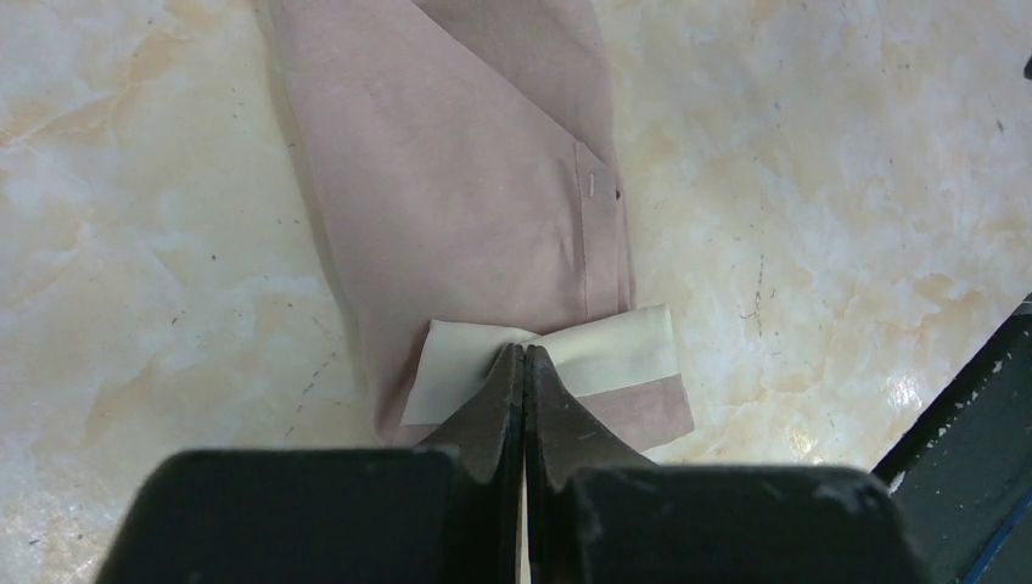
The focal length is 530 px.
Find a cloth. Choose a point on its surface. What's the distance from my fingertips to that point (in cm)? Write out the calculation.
Where the fingertips would meet: at (524, 360), depth ~ 14.9 cm
Cloth: at (449, 90), depth ~ 15.5 cm
Ahead = object depth - fingertip depth = 15.5 - 14.9 = 0.6 cm
Right of the fingertips ~ -2.2 cm
Down from the fingertips ~ -7.9 cm
Distance = sqrt(ahead**2 + right**2 + down**2) = sqrt(0.6**2 + (-2.2)**2 + (-7.9)**2) = 8.2 cm
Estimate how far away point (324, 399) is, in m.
0.145
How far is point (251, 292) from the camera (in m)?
0.139
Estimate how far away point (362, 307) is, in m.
0.147
